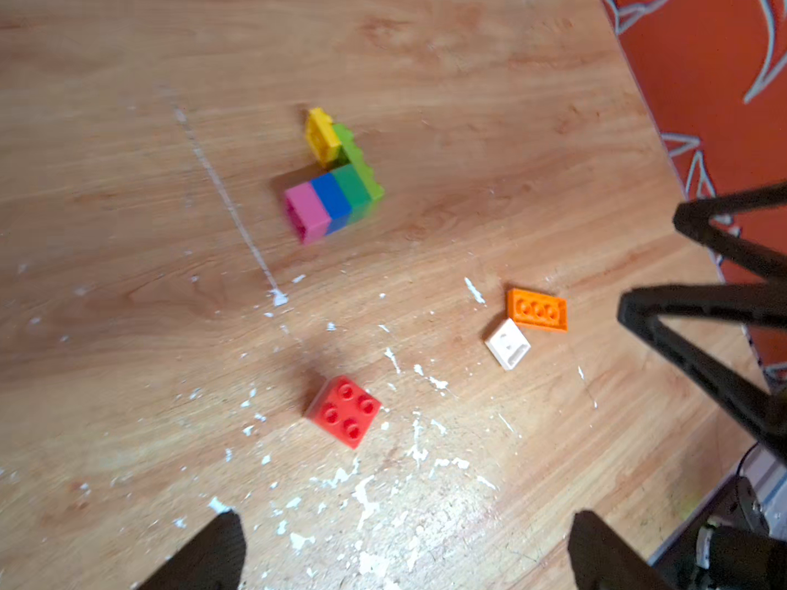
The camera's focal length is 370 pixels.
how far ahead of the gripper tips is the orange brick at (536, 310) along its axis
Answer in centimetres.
roughly 26.2 cm
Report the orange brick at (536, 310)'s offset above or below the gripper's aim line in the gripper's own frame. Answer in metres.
down 0.067 m
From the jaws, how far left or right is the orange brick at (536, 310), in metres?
right 0.128 m
